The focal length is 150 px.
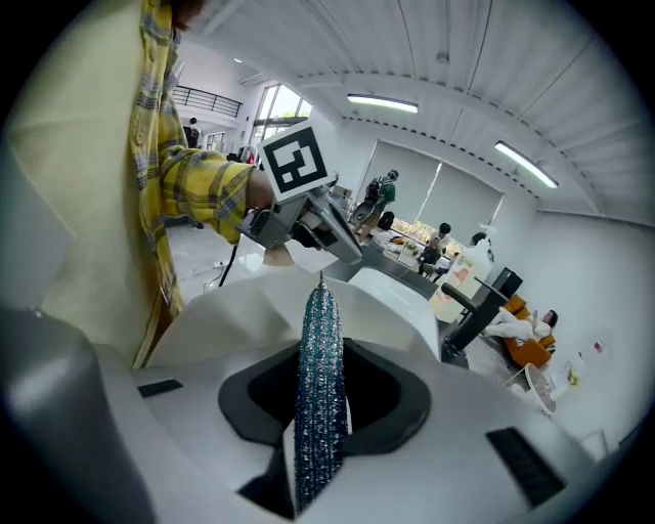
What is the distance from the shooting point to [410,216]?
11.259 feet

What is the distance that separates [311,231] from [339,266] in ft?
1.062

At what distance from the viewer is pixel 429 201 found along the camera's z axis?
121.82 inches

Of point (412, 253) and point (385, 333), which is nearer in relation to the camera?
point (385, 333)

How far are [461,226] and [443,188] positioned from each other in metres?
0.952

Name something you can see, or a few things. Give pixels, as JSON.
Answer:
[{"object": "scrubber", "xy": [320, 378]}]

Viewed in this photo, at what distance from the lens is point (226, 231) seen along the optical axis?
221 mm

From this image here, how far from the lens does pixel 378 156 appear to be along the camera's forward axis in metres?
3.326

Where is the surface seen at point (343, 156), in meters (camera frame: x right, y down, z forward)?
(0.375, -2.825, 3.654)

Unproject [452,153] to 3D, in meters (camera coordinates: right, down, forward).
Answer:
(2.694, -2.378, 2.416)

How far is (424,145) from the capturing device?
2.675 metres

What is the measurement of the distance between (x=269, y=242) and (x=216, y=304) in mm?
107

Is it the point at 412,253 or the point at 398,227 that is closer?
the point at 412,253

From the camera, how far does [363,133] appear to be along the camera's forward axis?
10.541 feet

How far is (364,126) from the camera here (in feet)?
10.263

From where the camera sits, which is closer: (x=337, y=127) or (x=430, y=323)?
(x=430, y=323)

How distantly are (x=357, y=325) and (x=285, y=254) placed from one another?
0.161 m

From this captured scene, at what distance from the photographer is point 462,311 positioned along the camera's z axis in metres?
0.374
